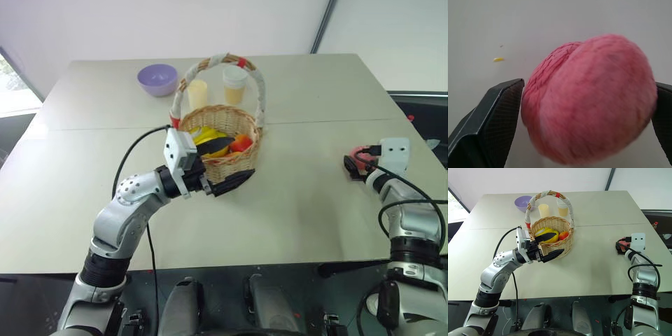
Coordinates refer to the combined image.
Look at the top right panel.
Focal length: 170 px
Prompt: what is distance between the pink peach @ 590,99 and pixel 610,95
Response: Estimated: 0.8 cm.

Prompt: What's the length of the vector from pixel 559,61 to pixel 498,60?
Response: Straight line: 7.4 cm.

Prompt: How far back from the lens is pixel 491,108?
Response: 6.5 cm from the camera.

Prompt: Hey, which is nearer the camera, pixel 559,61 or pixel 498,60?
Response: Pixel 559,61, by the look of it.

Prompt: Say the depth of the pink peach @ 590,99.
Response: It's roughly 6.4 cm from the lens.

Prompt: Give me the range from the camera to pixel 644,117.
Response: 7.4 cm, roughly.

